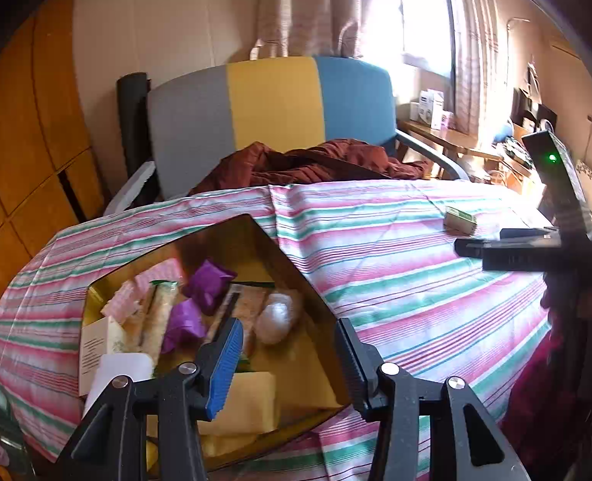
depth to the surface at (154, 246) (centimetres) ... 38.2
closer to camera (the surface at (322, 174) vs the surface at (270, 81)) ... surface at (322, 174)
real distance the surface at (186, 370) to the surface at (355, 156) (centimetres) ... 66.8
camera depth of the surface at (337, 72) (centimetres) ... 85.4
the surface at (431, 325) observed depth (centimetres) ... 23.9
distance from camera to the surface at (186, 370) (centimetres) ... 6.7
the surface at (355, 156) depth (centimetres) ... 63.3
